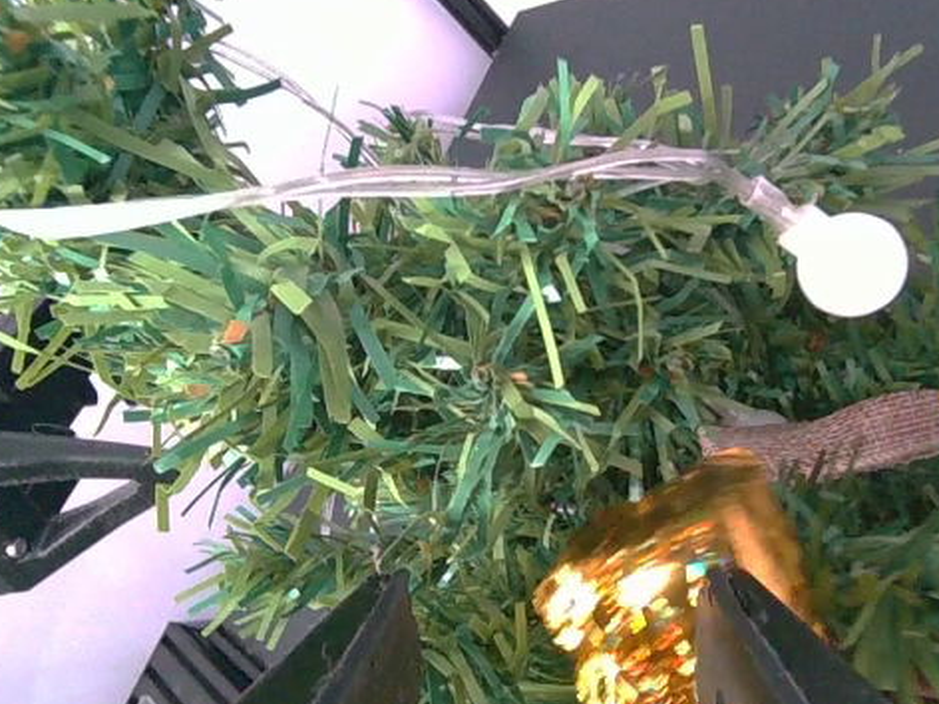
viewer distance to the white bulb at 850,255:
4 inches
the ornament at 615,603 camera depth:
4 inches
